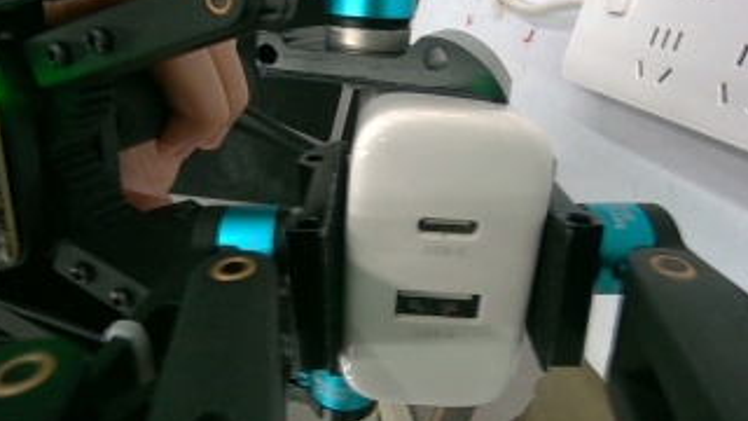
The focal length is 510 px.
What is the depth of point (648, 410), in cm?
8.1
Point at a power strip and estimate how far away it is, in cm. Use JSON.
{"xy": [718, 36], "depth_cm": 18.9}
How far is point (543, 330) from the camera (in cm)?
10.1
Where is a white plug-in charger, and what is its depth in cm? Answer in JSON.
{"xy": [454, 164], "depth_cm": 6.1}
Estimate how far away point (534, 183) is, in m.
0.06
